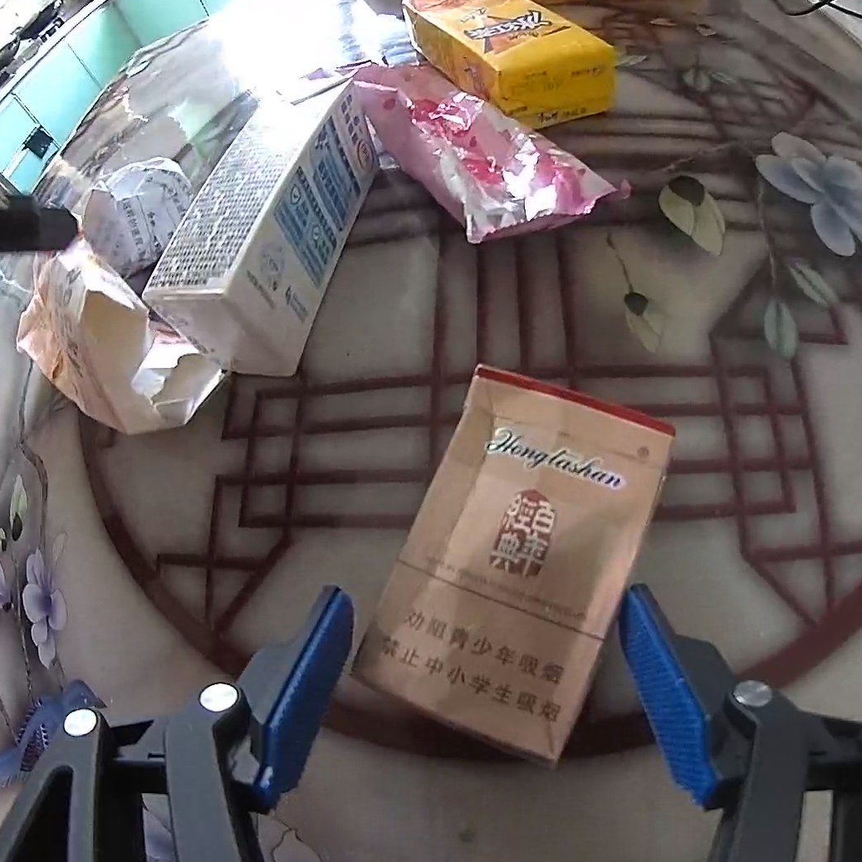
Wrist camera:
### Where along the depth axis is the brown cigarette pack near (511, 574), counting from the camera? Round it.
11 centimetres

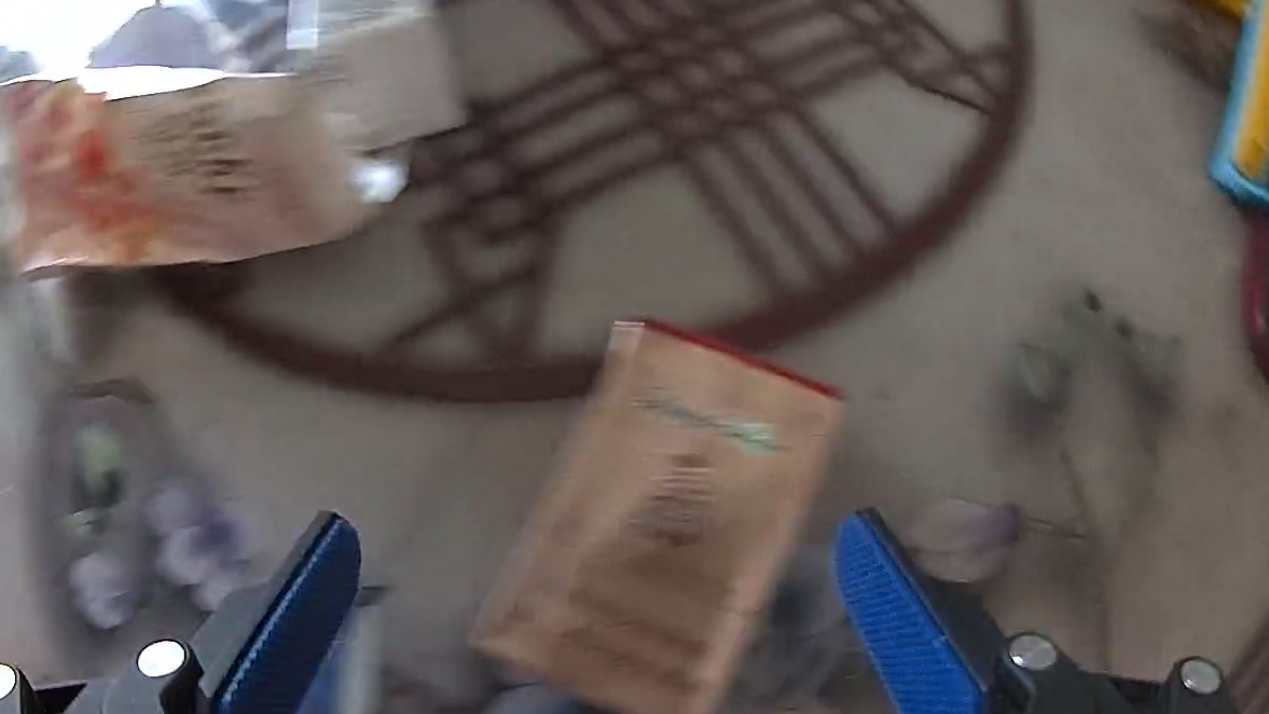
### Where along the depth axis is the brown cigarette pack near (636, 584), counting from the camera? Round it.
14 centimetres

